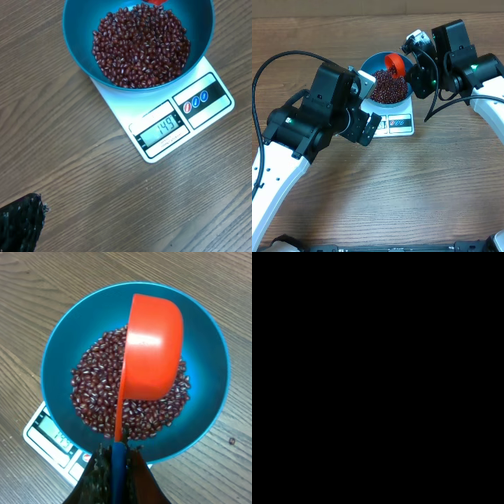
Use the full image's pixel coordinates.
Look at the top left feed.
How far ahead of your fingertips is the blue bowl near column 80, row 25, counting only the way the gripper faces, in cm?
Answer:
23.1 cm
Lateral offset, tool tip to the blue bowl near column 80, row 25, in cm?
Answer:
Left by 9.1 cm
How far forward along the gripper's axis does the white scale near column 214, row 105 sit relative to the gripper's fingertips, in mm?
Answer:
230 mm
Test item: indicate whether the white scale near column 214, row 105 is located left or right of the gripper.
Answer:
Right
